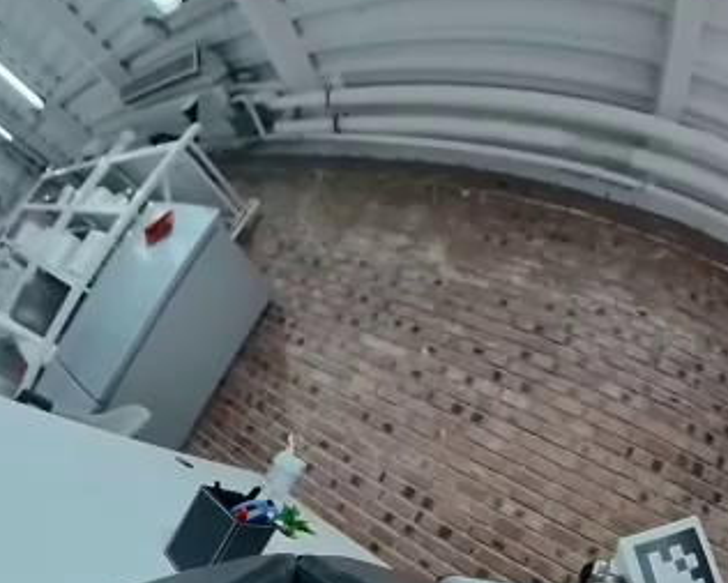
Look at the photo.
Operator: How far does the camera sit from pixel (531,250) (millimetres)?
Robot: About 1545 mm from the camera.
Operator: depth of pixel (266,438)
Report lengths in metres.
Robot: I'd estimate 1.339 m.
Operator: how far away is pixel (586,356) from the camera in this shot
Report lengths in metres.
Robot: Looks like 1.239 m.
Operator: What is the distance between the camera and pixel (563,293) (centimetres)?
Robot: It's about 139.9 cm away.
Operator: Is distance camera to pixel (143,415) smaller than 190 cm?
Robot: Yes
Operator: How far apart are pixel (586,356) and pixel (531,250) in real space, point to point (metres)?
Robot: About 0.517 m.
